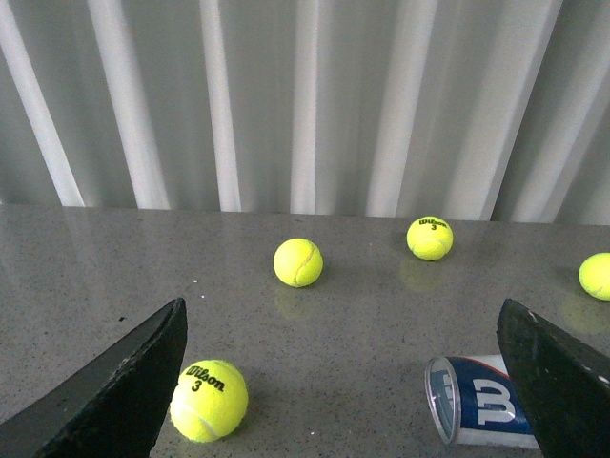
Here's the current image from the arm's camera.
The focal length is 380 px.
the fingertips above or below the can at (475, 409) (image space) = above
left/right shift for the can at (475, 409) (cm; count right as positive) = 12.5
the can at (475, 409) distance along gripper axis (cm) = 11.0
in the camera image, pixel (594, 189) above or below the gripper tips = above
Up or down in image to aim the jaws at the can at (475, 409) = down
